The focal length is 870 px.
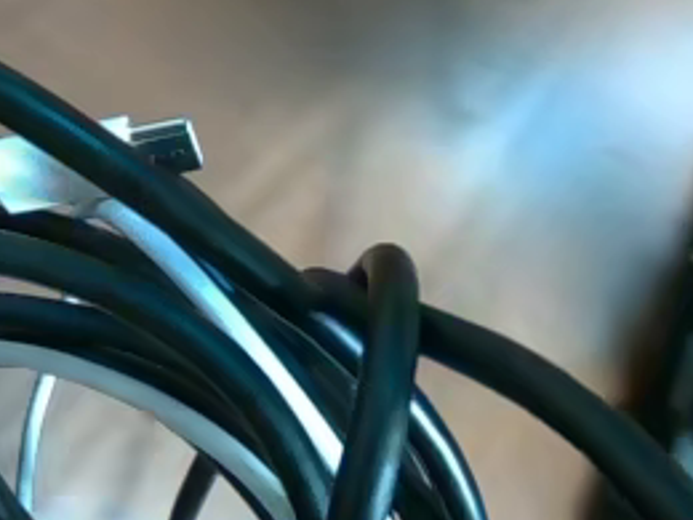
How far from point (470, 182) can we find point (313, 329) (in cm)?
25.6

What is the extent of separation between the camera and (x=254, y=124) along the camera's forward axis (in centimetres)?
26.7

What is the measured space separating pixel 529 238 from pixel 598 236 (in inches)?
2.42

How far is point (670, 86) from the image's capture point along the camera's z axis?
1.631 feet

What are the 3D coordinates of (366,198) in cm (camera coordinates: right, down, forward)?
(0.7, -2.1, 29.9)

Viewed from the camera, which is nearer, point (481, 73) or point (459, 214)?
point (459, 214)

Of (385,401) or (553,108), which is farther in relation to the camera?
(553,108)

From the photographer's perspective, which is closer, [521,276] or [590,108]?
[521,276]

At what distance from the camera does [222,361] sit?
0.094 meters

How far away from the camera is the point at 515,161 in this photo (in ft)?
1.210

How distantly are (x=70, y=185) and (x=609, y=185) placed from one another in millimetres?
360

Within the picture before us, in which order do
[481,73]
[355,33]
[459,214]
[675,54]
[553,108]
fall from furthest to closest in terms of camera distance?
[675,54], [553,108], [481,73], [459,214], [355,33]

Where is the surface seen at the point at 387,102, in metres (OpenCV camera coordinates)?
(0.015, -0.056, 0.314)

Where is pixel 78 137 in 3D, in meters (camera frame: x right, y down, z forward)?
(-0.029, -0.013, 0.094)

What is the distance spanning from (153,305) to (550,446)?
0.956 feet

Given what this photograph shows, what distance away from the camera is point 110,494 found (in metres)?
0.215

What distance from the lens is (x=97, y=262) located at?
99 millimetres

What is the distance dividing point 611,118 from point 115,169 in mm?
382

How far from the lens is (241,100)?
0.264m

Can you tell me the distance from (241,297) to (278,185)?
0.173m

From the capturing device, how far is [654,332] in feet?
1.448

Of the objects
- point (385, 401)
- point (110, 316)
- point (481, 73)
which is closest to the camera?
point (385, 401)

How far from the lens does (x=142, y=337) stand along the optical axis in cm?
9.9
